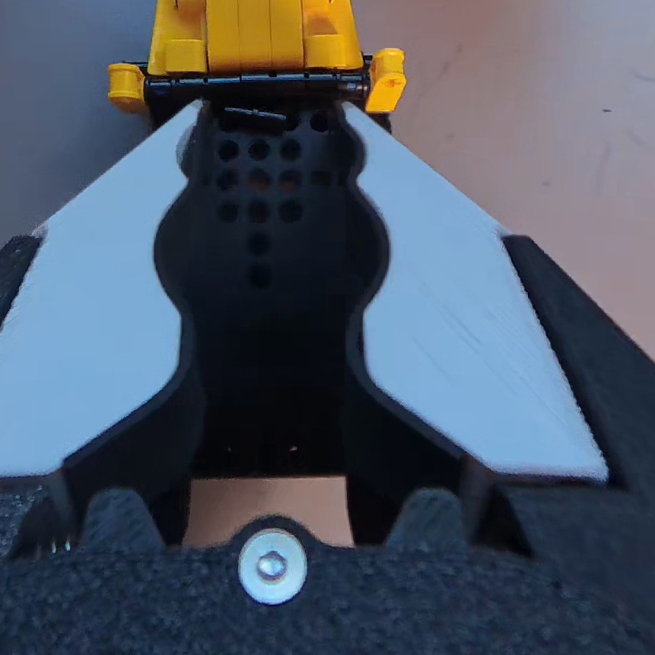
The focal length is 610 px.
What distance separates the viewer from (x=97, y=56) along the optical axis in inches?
6.55

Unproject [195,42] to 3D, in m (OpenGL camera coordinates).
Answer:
(-0.032, 0.070, -0.136)

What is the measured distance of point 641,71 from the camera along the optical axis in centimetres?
18.4

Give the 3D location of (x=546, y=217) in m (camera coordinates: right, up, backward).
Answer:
(0.063, 0.034, -0.182)

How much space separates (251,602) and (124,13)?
0.556 feet

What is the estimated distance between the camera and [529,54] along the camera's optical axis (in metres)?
0.180

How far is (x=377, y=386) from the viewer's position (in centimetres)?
7.6

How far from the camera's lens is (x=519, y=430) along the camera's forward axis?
0.074 meters

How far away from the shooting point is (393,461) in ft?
0.259

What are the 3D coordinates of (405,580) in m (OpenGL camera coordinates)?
(0.006, -0.019, -0.058)

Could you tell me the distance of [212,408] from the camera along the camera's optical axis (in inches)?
5.87

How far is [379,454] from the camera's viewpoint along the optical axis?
80mm

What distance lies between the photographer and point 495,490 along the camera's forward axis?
0.231 ft
